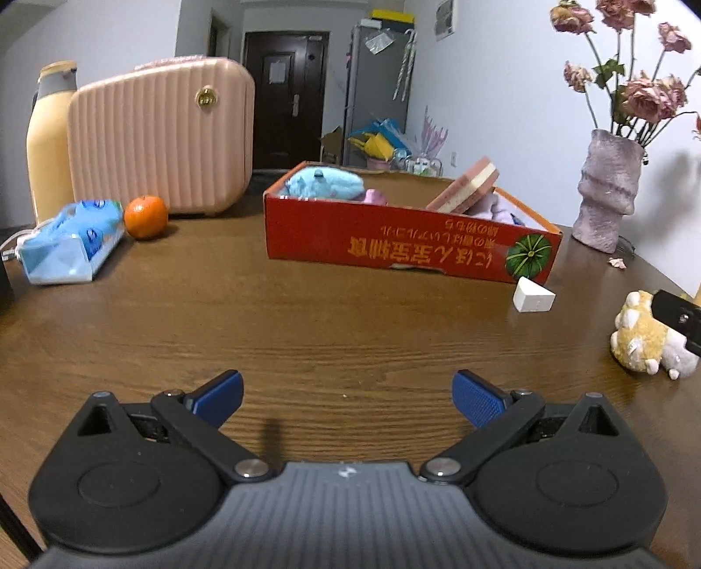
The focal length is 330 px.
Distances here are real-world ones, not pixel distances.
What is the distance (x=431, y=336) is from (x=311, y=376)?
0.103m

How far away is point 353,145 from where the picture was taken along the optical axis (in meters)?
2.705

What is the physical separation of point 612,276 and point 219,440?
1.919 feet

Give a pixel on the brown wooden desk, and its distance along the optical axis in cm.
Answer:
[306,315], 26.5 cm

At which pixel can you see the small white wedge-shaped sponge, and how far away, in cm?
(532, 297), 28.8 cm

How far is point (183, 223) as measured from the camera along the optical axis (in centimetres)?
43.0

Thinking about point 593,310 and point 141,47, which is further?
point 141,47

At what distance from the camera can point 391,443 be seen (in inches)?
6.58

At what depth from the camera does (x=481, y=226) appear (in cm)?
31.0

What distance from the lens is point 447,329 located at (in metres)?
0.263

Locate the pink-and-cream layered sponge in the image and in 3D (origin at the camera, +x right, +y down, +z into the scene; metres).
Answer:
[466,184], at (0.127, -0.117, 0.324)

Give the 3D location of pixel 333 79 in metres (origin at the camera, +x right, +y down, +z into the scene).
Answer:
(-0.218, -3.010, 3.912)

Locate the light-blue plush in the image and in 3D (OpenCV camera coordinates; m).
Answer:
(324, 180), at (-0.027, -0.124, 0.347)

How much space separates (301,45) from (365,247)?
4751 mm

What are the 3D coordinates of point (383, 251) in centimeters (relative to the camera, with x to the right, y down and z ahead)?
(3.5, -4.2, 33.4)

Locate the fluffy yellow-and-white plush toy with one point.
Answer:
[648, 339]

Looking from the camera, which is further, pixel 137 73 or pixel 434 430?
pixel 137 73

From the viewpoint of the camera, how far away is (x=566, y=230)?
605mm

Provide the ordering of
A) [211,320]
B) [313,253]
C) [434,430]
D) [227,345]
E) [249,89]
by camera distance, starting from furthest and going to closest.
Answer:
[249,89] > [313,253] > [211,320] > [227,345] > [434,430]

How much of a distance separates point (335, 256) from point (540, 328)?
22.1 cm

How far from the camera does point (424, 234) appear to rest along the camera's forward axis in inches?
12.61

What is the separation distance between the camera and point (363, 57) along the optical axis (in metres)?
2.370
